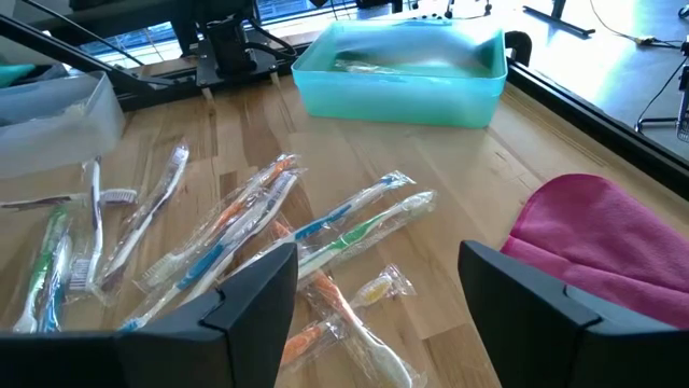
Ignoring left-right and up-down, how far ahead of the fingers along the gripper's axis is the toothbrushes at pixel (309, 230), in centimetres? approximately 18.6 centimetres
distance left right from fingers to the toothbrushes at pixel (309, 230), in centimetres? 4.9 centimetres to the left
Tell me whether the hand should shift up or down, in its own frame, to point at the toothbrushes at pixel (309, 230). down
